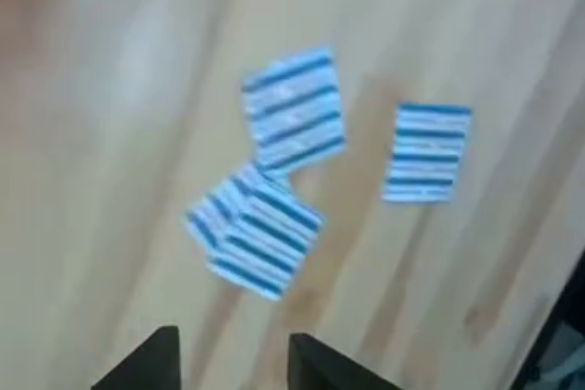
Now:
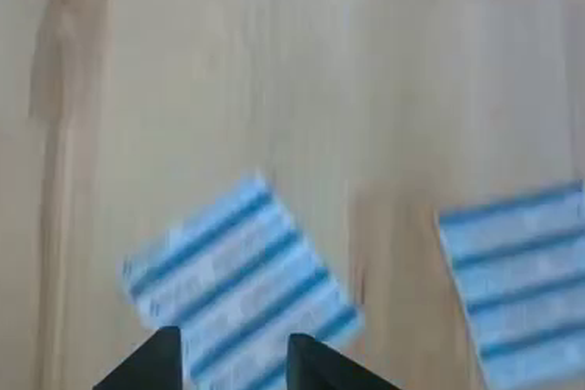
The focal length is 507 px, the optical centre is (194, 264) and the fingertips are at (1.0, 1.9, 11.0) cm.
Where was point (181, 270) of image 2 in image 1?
[272, 86]
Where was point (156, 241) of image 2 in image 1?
[265, 64]
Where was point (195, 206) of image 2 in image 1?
[291, 51]
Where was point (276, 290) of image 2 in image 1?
[312, 114]
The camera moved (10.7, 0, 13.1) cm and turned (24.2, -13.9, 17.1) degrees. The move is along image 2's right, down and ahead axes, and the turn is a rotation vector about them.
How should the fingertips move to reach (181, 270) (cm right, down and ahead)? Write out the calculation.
Match in image 1: (272, 86)
Lens distortion: small
Corrected for the turn = (272, 86) rotated by (-24.2, 13.9, -17.1) degrees = (370, 268)
Shift in x = 370 - 181 = 189 px
Pixels from centre = 370 - 194 = 176 px
Depth = (focal length * move right - pixels from centre * move ahead) / shift = (507 * 10.7 - 176 * 13.1) / 189 = (5424.9 - 2305.6) / 189 = 3119.3 / 189 = 16.5 cm
Right of the camera = (x - centre x) * depth / focal length = (181 - 194) * 16.5 / 507 = -0.4 cm
Down from the camera = (y - centre y) * depth / focal length = (270 - 264) * 16.5 / 507 = 0.2 cm
Offset = (right, down, depth) - fingertips = (-0.4, 0.2, 16.5) - (1.0, 1.9, 11.0) = (-1.4, -1.7, 5.5) cm
Between the fingers? no
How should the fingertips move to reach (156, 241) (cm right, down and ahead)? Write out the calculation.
Match in image 1: (265, 64)
Lens distortion: small
Corrected for the turn = (265, 64) rotated by (-24.2, 13.9, -17.1) degrees = (356, 252)
Shift in x = 356 - 156 = 200 px
Pixels from centre = 356 - 194 = 162 px
Depth = (focal length * move right - pixels from centre * move ahead) / shift = (507 * 10.7 - 162 * 13.1) / 200 = (5424.9 - 2122.2) / 200 = 3302.7 / 200 = 16.5 cm
Right of the camera = (x - centre x) * depth / focal length = (156 - 194) * 16.5 / 507 = -1.2 cm
Down from the camera = (y - centre y) * depth / focal length = (241 - 264) * 16.5 / 507 = -0.7 cm
Offset = (right, down, depth) - fingertips = (-1.2, -0.7, 16.5) - (1.0, 1.9, 11.0) = (-2.2, -2.6, 5.5) cm
Between the fingers? no
